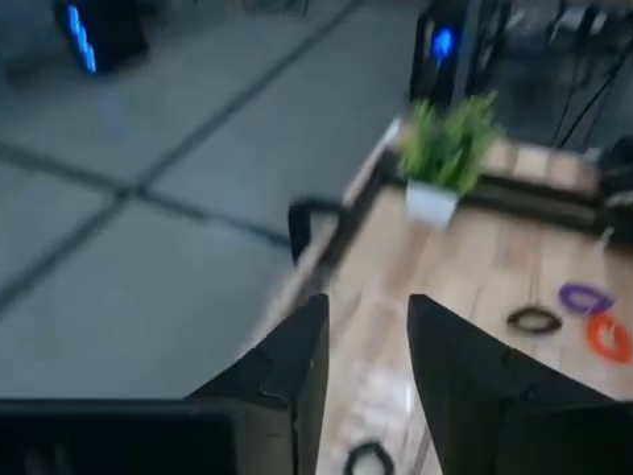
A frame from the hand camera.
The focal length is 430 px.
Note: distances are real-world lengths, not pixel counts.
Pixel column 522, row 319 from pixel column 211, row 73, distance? about 3.1 m
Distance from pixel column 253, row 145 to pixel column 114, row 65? about 1.7 m
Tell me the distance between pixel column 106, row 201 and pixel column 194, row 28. about 2.4 m
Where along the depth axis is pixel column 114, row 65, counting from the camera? about 3.3 m
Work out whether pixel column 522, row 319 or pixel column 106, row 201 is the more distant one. pixel column 106, row 201
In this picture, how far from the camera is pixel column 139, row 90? about 3.0 m
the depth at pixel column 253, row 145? about 2.4 m
